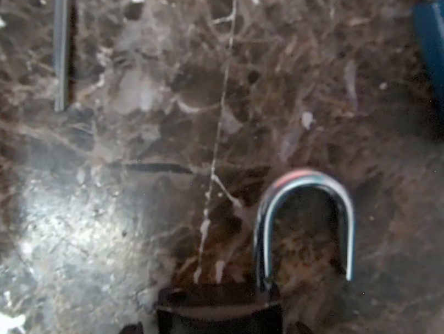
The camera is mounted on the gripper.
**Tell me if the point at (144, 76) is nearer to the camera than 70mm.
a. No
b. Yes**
a.

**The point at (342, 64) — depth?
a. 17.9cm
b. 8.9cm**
b.

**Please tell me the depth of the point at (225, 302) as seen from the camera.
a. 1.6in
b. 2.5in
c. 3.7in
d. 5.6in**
c.

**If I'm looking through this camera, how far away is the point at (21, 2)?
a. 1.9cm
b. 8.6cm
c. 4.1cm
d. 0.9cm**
b.

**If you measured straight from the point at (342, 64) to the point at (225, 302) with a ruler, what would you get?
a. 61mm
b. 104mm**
a.

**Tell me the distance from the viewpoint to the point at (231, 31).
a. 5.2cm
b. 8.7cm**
b.

